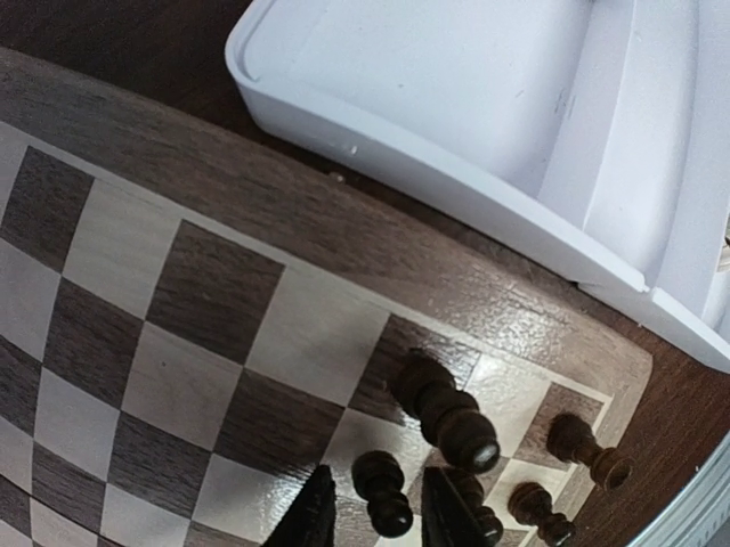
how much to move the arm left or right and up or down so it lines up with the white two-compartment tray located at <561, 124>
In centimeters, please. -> 7.0 cm right, then 9.0 cm up
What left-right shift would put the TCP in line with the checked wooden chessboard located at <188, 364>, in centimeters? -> 5.2 cm left
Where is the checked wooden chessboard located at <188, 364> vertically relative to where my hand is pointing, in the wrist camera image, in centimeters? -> 2.8 cm up
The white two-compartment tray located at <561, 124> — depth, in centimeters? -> approximately 12.9 cm
